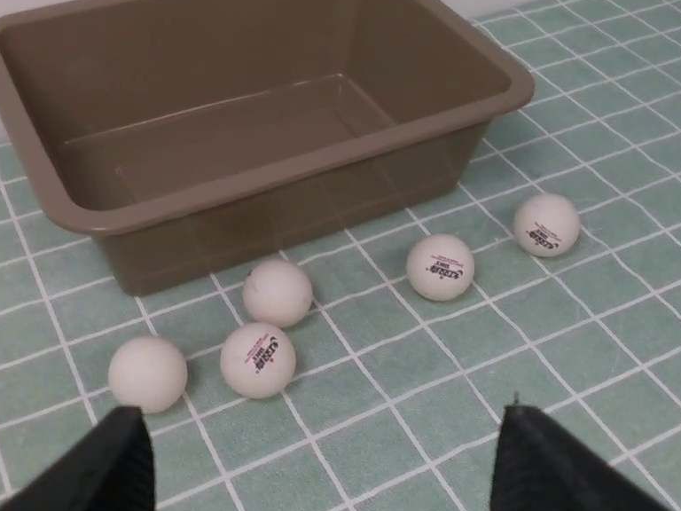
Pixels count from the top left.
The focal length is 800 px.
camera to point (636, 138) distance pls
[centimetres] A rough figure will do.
About 63 cm from the camera.
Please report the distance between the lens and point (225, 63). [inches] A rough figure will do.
23 in, roughly.
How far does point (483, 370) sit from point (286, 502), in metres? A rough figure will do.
Somewhere around 0.14 m.
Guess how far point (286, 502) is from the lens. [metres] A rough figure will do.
Estimated at 0.38 m.
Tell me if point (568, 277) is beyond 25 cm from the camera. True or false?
True.
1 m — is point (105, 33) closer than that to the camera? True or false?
True.
